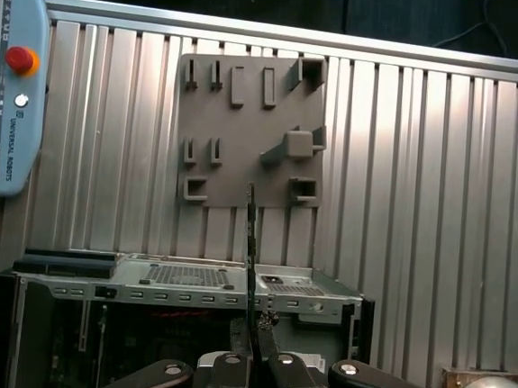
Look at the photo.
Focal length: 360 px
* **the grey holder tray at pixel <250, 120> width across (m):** 0.20
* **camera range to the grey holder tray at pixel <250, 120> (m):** 0.51
